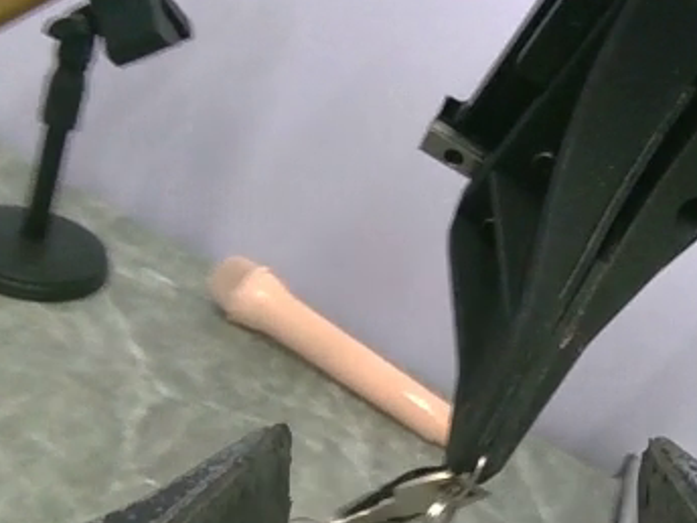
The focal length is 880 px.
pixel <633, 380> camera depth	71.4 centimetres
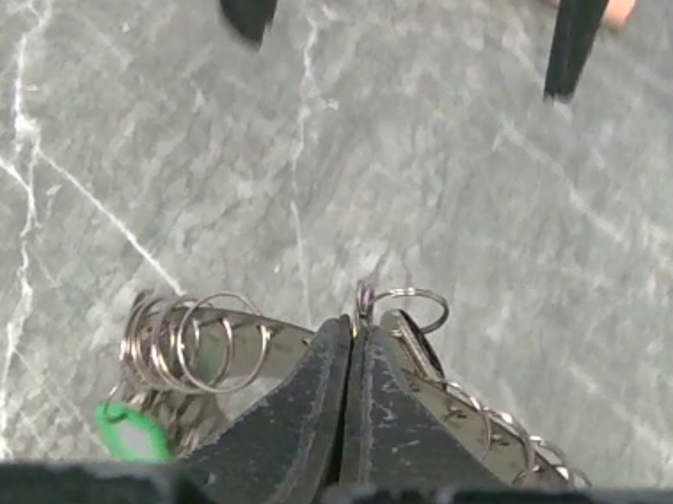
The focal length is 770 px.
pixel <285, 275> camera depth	41.9 centimetres
